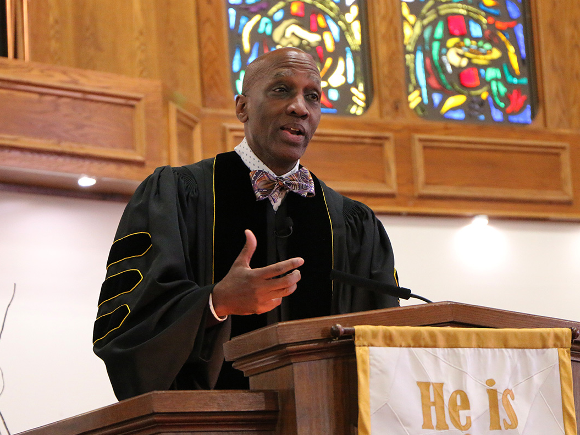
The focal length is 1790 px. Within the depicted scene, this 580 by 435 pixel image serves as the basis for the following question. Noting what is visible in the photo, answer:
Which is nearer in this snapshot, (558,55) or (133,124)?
(133,124)

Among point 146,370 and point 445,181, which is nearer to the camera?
point 146,370

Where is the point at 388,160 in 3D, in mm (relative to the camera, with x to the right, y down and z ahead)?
(716, -416, 13043)

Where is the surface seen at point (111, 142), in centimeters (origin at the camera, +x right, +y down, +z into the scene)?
(-109, -46, 1092)

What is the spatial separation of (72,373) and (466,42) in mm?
4881

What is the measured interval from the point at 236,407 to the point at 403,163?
996 centimetres

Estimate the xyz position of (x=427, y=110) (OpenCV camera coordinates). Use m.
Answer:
(1.05, -0.82, 13.70)

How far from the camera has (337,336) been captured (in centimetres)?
320

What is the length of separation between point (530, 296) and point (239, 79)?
2.65 meters

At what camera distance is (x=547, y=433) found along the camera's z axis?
3.39 meters

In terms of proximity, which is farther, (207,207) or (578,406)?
(207,207)

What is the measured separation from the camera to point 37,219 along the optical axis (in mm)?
11054

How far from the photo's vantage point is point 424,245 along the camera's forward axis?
507 inches

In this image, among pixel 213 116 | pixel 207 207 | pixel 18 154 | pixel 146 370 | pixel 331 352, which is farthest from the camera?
pixel 213 116

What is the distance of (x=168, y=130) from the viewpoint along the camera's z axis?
11474 millimetres

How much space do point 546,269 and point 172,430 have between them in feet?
33.7

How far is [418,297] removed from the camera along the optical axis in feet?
13.5

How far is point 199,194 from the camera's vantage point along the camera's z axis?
5.56 metres

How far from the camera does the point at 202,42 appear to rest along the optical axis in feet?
41.9

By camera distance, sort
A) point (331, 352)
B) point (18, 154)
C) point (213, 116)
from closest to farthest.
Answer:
point (331, 352)
point (18, 154)
point (213, 116)

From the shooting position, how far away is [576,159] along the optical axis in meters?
13.8

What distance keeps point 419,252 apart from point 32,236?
312 cm

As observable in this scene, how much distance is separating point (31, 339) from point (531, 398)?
7.55m
